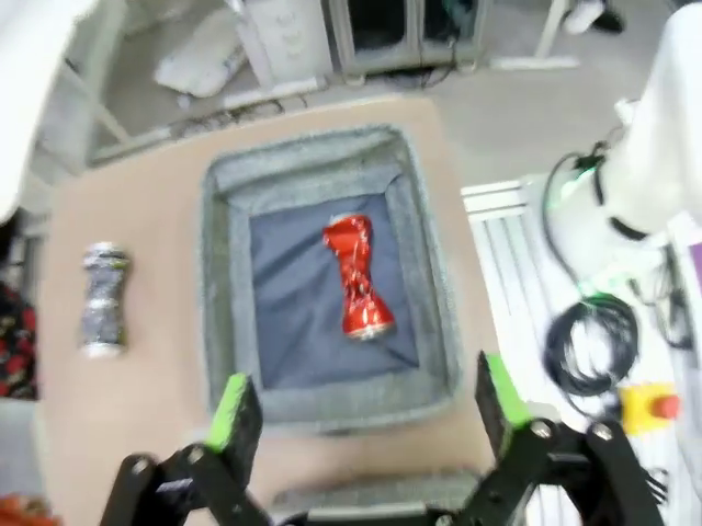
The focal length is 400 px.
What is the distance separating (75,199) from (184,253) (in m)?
0.240

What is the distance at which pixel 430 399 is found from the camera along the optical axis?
0.359 m

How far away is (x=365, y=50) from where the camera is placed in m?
1.427

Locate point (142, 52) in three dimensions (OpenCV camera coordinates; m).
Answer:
(-1.179, -1.225, 1.792)

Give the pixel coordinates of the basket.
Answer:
[221,285]

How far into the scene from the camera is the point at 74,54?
1.461m

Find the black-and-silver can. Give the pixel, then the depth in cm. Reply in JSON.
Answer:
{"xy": [104, 298], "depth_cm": 40.2}

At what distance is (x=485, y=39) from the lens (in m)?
1.558

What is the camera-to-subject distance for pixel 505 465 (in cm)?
8.2

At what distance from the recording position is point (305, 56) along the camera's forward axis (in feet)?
4.818

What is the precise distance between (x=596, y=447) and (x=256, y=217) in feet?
1.372

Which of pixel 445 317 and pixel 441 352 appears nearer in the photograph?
pixel 445 317

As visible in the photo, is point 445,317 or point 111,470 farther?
point 111,470

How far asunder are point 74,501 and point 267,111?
60.96 inches

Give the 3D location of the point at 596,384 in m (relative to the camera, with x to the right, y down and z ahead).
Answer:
(0.347, 0.163, 0.474)

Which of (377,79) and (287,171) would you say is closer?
(287,171)

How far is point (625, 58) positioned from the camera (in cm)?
153.9

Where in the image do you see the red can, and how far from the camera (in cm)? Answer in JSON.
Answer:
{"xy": [353, 274], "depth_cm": 37.3}

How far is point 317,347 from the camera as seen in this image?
39.8 cm

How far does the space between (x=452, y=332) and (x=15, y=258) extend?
2093mm
